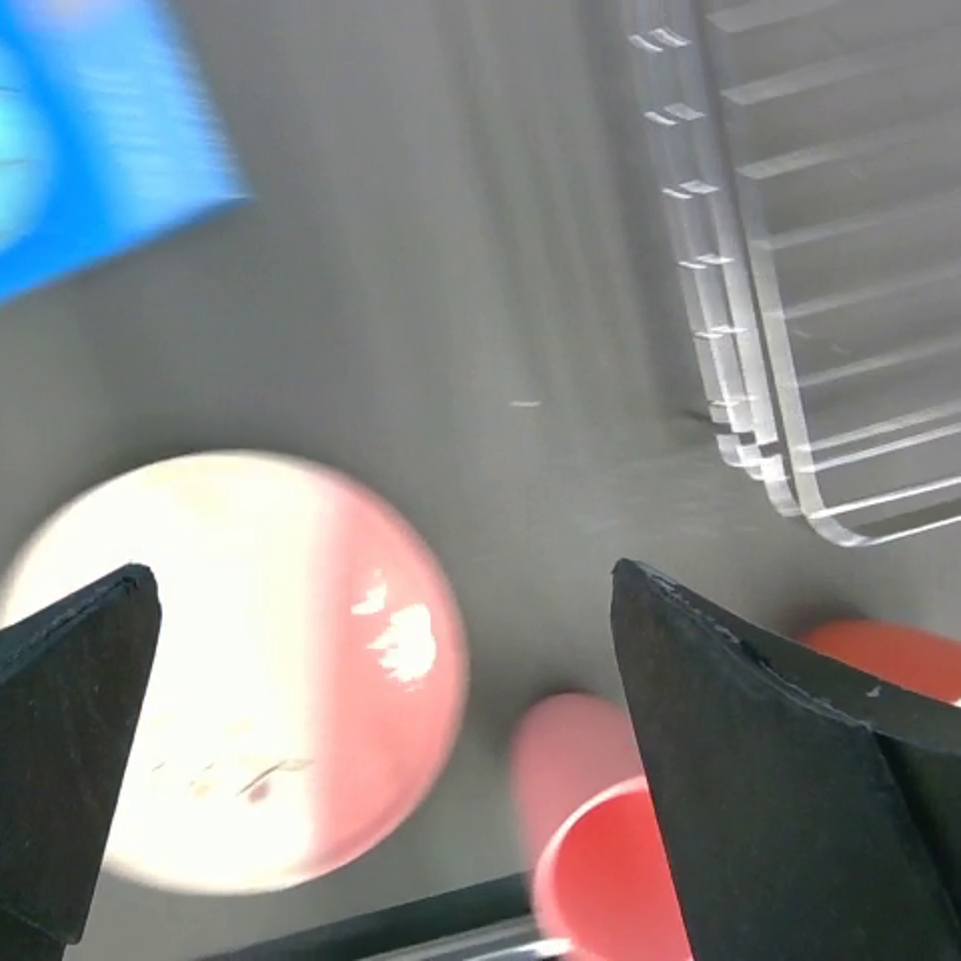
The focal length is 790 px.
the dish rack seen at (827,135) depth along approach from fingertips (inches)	10.3
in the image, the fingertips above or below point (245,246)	below
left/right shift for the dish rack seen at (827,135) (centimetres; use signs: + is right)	19.8
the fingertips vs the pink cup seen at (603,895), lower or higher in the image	higher
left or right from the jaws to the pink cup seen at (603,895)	right
